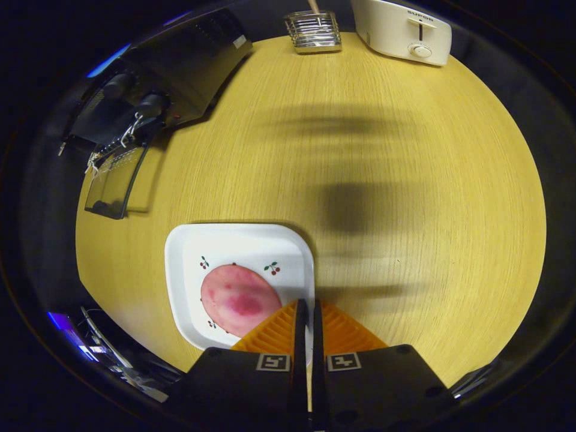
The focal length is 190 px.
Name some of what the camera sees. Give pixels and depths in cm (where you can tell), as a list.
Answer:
- black toaster oven [173,78]
- white pop-up toaster [402,30]
- small metal wire rack [313,32]
- wooden table [402,197]: 13.6 cm
- white square plate [234,242]: 16.8 cm

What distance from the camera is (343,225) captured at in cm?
14.7

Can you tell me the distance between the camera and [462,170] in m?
0.121

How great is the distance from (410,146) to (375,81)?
0.126 meters

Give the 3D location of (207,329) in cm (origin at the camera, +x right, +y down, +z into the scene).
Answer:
(-9.5, 14.3, 16.4)

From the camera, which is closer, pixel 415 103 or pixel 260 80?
pixel 415 103

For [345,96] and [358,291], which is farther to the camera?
[345,96]

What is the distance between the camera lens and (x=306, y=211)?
0.158m

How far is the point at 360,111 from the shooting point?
6.37 inches

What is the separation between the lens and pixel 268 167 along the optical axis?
17.6 cm

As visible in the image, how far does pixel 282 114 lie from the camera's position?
0.611ft

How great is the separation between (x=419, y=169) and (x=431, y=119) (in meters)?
0.084

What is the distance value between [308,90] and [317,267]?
22.6cm

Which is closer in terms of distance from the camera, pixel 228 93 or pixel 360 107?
pixel 360 107

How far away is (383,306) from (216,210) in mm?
181

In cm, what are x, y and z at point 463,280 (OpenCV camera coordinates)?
(14.9, 6.5, 10.4)

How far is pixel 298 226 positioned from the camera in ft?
0.515

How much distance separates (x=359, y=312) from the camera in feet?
0.422
